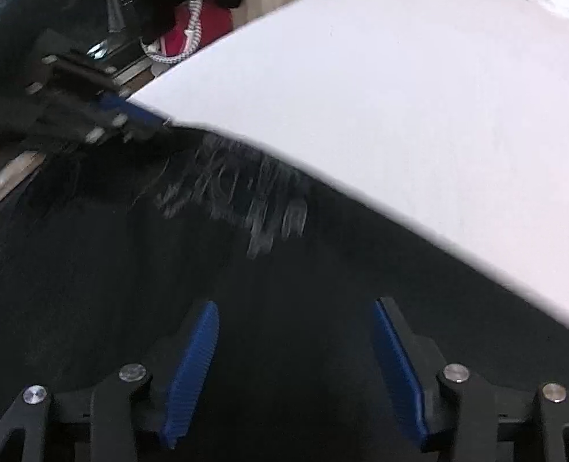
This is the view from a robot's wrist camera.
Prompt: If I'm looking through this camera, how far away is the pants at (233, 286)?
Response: Around 22.3 cm

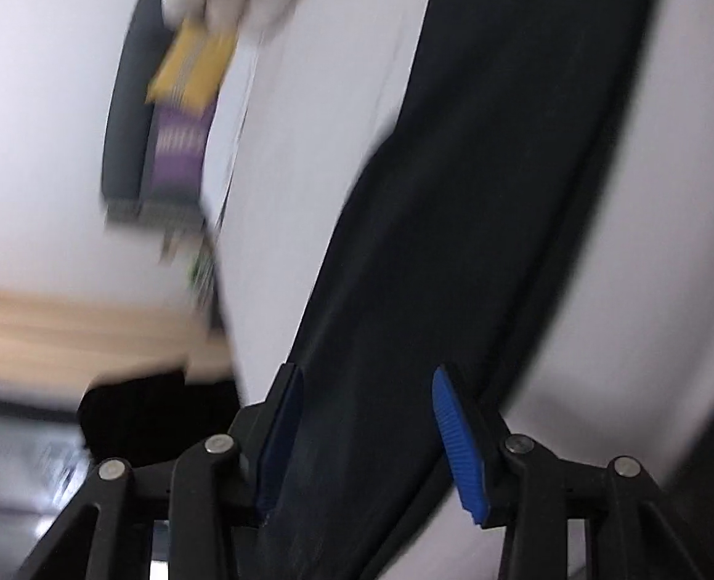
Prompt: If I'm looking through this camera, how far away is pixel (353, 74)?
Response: Around 40.0 cm

